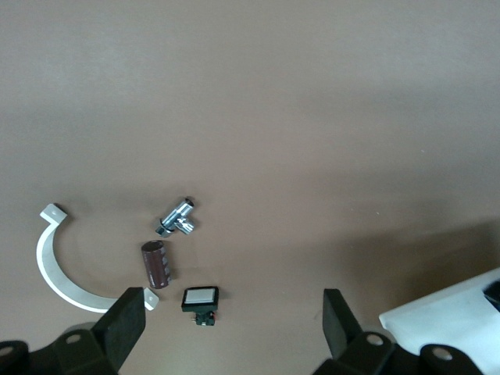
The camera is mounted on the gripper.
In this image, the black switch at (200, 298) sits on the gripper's left.
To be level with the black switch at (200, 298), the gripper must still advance 25.2 centimetres.
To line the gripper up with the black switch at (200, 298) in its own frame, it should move 6.4 centimetres to the left and 11.1 centimetres down.
